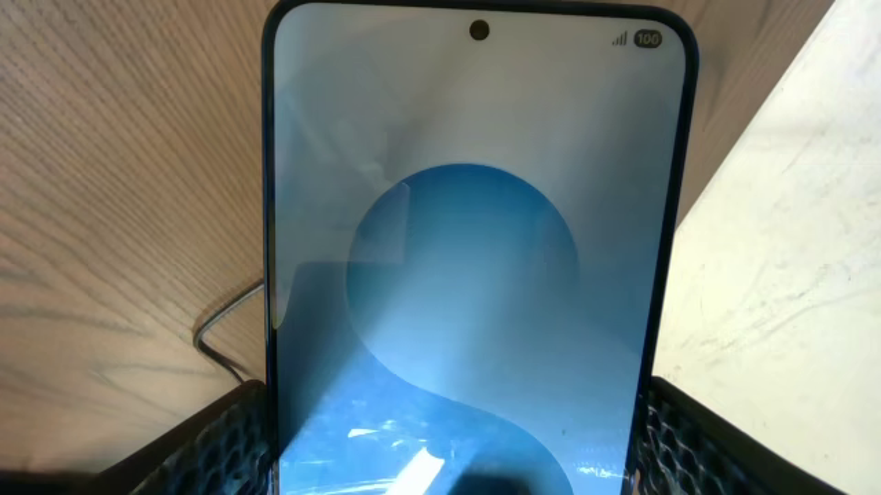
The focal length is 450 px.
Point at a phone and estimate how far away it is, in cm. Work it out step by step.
Position in the image: (475, 121)
Edges: (266, 247), (669, 247)
Span in the image = 669 − 266 = 403 px
True span ≈ 7.3 cm
Distance = focal length × true span / span in the image = 450 × 7.3 / 403 = 8.2 cm
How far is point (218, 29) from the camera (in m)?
0.168
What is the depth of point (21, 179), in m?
0.184
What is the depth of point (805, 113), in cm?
36.3
